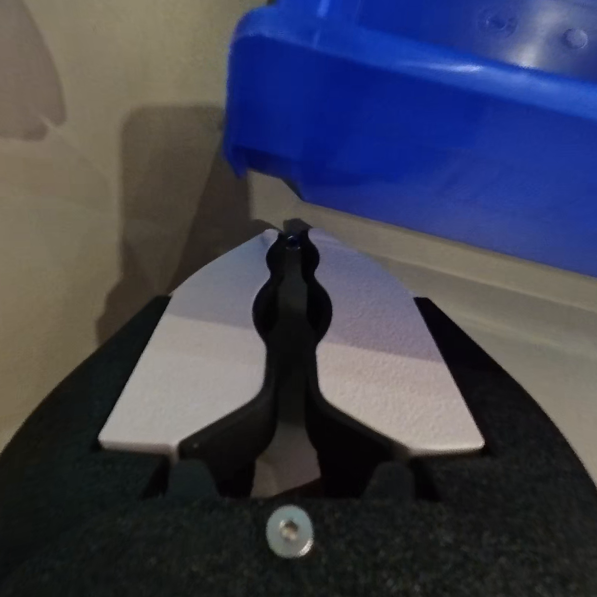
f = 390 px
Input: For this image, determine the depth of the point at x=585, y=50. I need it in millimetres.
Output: Approximately 147 millimetres
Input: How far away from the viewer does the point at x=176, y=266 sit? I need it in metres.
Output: Approximately 0.144 metres
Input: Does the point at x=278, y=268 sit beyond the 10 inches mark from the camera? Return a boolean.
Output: False
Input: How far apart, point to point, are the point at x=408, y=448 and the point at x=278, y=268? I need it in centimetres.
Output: Approximately 6.3 centimetres
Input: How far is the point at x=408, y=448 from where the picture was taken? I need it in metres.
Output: Approximately 0.066 metres
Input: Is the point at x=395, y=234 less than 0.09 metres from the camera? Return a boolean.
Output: False
